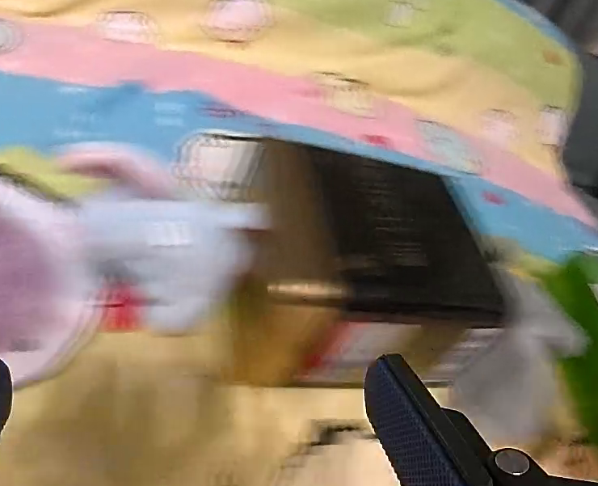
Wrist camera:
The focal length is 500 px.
[request] If you measured from the camera, would the surface at (x=283, y=404) or the surface at (x=212, y=167) be closer?
[reply] The surface at (x=283, y=404).
[request] If you measured from the camera, would the surface at (x=462, y=24) or the surface at (x=329, y=330) be closer?
[reply] The surface at (x=329, y=330).
[request] Please tell me the depth of the surface at (x=258, y=172) as seen from the camera. [mm]
[reply] 268 millimeters.
[request] Give the depth of the surface at (x=242, y=445) relative to the camera. [mm]
[reply] 247 millimeters.
